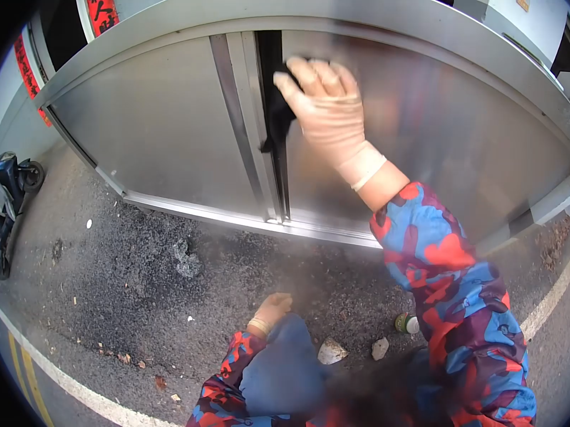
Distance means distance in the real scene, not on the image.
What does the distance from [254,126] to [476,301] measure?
378mm

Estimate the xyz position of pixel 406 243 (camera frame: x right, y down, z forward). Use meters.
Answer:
(0.145, 0.037, 0.229)

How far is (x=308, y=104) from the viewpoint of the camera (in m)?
0.216

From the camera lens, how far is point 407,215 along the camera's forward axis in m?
0.228

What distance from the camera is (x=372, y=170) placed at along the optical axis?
250 mm

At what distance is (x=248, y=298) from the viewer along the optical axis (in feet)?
2.420

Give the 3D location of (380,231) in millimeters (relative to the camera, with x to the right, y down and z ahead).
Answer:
(117, 23, 250)

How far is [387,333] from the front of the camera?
25.36 inches

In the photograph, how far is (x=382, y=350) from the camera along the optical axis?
58.5 cm

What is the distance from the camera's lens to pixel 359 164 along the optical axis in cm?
25.3

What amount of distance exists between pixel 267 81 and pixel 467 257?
1.111ft

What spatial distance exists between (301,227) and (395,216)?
16.67 inches

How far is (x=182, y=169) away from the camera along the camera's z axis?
95.1 centimetres

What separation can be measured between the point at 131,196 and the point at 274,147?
2.385 feet

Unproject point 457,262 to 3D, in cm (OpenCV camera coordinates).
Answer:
(20.0, 5.9, 19.1)

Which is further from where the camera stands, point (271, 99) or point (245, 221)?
point (245, 221)

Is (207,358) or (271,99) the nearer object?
(271,99)

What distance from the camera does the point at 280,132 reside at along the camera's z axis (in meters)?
0.320

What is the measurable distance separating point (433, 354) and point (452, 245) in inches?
5.42

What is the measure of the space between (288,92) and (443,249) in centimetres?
25.7
